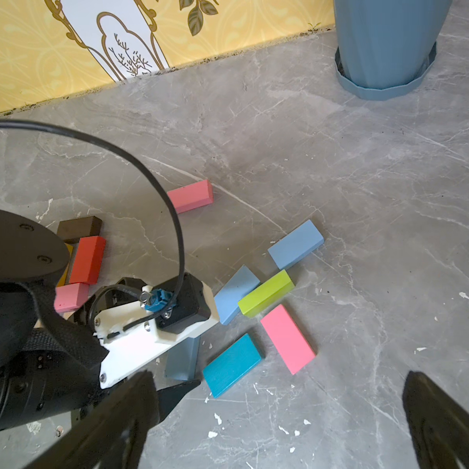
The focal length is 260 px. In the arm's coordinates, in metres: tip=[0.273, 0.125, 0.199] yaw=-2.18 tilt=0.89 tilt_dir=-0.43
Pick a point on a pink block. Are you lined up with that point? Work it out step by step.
Pink block: pixel (287, 337)
Where the gripper would land if lowered vertically: (314, 369)
Offset right in the image ~ -0.025 m
Offset up in the image ~ 0.027 m
Image right, in the arm's axes = (cos(yaw), sin(yaw)) = (cos(-2.18), sin(-2.18)) = (-0.572, -0.820)
Image up, in the arm's axes = (-sin(yaw), cos(yaw)) = (0.820, -0.572)
Move = offset right * image right + offset up * image up = -0.025 * (-0.572, -0.820) + 0.027 * (0.820, -0.572) = (0.036, 0.005) m
New position = tip + move = (0.273, 0.125) + (0.036, 0.005) = (0.309, 0.130) m
Length of the move = sqrt(0.036**2 + 0.005**2) = 0.036 m
Lined up (within 0.02 m)? 0.036 >= 0.02, so no
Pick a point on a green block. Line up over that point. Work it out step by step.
Green block: pixel (279, 284)
Where the gripper would land if lowered vertically: (314, 369)
Offset right in the image ~ -0.029 m
Offset up in the image ~ 0.075 m
Image right, in the arm's axes = (cos(yaw), sin(yaw)) = (cos(-2.18), sin(-2.18)) = (-0.572, -0.820)
Image up, in the arm's axes = (-sin(yaw), cos(yaw)) = (0.820, -0.572)
Move = offset right * image right + offset up * image up = -0.029 * (-0.572, -0.820) + 0.075 * (0.820, -0.572) = (0.078, -0.019) m
New position = tip + move = (0.273, 0.125) + (0.078, -0.019) = (0.351, 0.106) m
Length of the move = sqrt(0.078**2 + (-0.019)**2) = 0.080 m
Lined up to begin with (within 0.02 m)? 0.080 >= 0.02, so no
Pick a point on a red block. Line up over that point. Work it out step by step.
Red block: pixel (86, 264)
Where the gripper would land if lowered vertically: (314, 369)
Offset right in the image ~ -0.287 m
Offset up in the image ~ 0.111 m
Image right, in the arm's axes = (cos(yaw), sin(yaw)) = (cos(-2.18), sin(-2.18)) = (-0.572, -0.820)
Image up, in the arm's axes = (-sin(yaw), cos(yaw)) = (0.820, -0.572)
Move = offset right * image right + offset up * image up = -0.287 * (-0.572, -0.820) + 0.111 * (0.820, -0.572) = (0.255, 0.172) m
New position = tip + move = (0.273, 0.125) + (0.255, 0.172) = (0.528, 0.297) m
Length of the move = sqrt(0.255**2 + 0.172**2) = 0.308 m
Lined up to begin with (within 0.02 m)? 0.308 >= 0.02, so no
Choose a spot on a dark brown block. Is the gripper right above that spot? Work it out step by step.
Dark brown block: pixel (76, 228)
Where the gripper would land if lowered vertically: (314, 369)
Offset right in the image ~ -0.322 m
Offset up in the image ~ 0.162 m
Image right, in the arm's axes = (cos(yaw), sin(yaw)) = (cos(-2.18), sin(-2.18)) = (-0.572, -0.820)
Image up, in the arm's axes = (-sin(yaw), cos(yaw)) = (0.820, -0.572)
Move = offset right * image right + offset up * image up = -0.322 * (-0.572, -0.820) + 0.162 * (0.820, -0.572) = (0.317, 0.171) m
New position = tip + move = (0.273, 0.125) + (0.317, 0.171) = (0.590, 0.296) m
Length of the move = sqrt(0.317**2 + 0.171**2) = 0.360 m
Lined up (within 0.02 m)? 0.360 >= 0.02, so no
